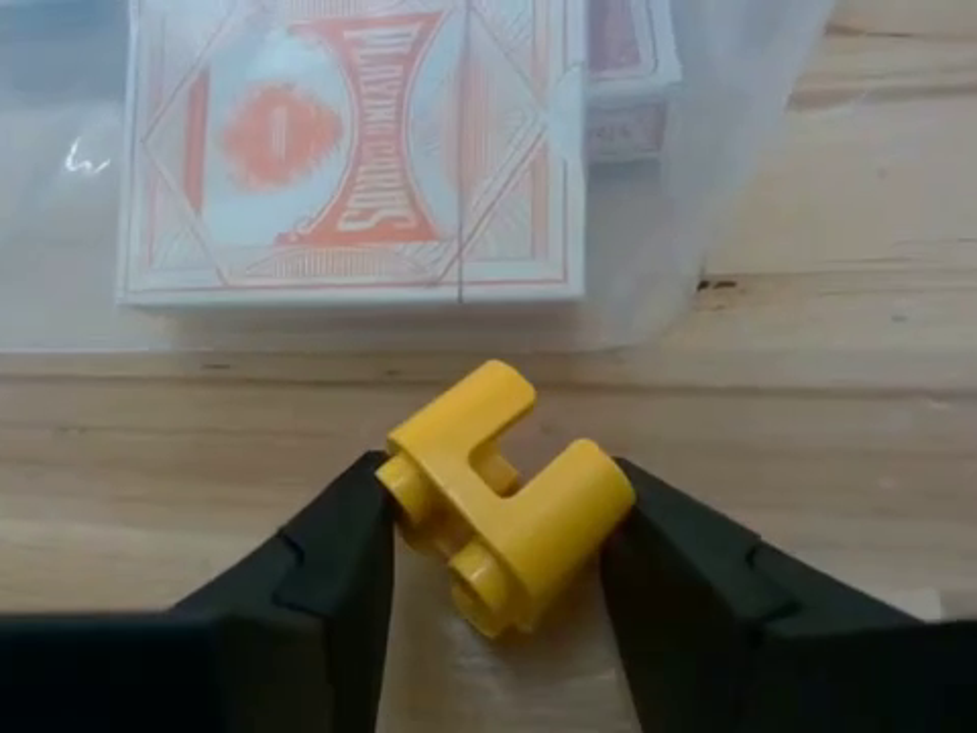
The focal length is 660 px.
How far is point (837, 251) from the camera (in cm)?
13.4
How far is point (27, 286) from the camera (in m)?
0.167
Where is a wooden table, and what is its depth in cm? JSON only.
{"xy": [841, 438], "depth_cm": 11.4}
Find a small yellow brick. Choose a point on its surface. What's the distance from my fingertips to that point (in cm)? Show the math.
Where the fingertips would meet: at (499, 482), depth ≈ 10.9 cm
Small yellow brick: at (501, 493), depth ≈ 9.0 cm
Ahead = object depth − fingertip depth = 9.0 − 10.9 = -1.9 cm
Right of the fingertips ≈ -0.2 cm
Down from the fingertips ≈ -0.2 cm
Distance = √(ahead² + right² + down²) = √((-1.9)² + (-0.2)² + (-0.2)²) = 1.9 cm
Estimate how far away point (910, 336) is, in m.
0.121
